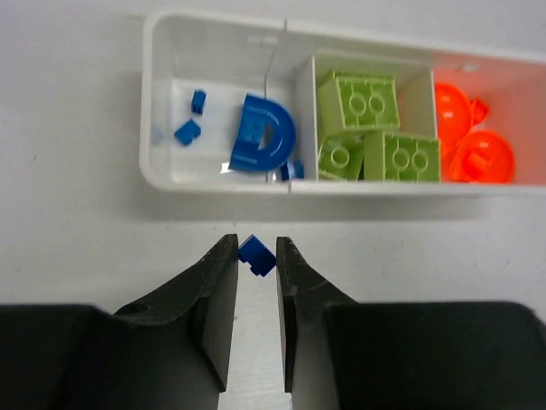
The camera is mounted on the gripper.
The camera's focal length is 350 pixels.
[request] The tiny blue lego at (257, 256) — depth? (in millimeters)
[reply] approximately 151 mm
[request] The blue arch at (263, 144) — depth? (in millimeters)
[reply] approximately 242 mm
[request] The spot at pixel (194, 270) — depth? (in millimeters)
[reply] approximately 103 mm
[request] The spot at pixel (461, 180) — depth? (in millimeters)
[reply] approximately 268 mm
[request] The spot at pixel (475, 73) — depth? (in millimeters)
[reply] approximately 249 mm
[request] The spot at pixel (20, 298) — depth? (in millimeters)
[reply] approximately 209 mm
